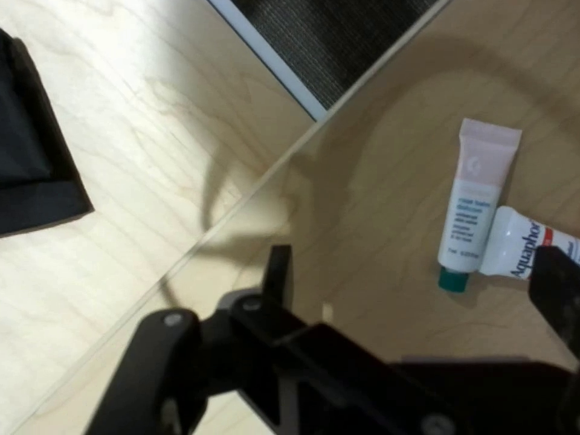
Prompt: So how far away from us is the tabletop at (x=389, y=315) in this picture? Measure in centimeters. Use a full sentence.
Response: Seen from the camera, the tabletop at (x=389, y=315) lies at a depth of 19.6cm.

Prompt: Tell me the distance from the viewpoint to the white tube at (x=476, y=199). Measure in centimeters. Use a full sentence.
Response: The white tube at (x=476, y=199) has a depth from the camera of 17.2cm.

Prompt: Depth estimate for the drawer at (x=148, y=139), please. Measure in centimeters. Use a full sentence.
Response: In camera coordinates, the drawer at (x=148, y=139) has a depth of 26.1cm.

